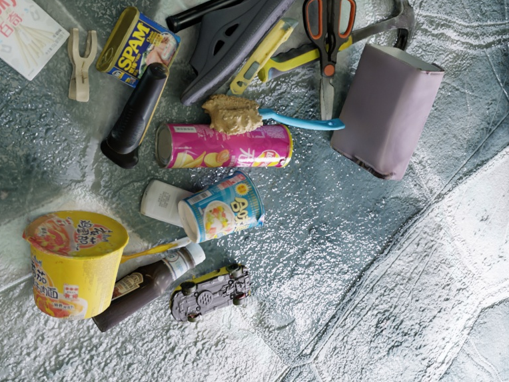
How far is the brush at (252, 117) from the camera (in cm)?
96.8
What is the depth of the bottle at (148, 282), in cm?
94.7
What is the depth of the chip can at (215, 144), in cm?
96.0
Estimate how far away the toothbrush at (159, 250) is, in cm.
98.3
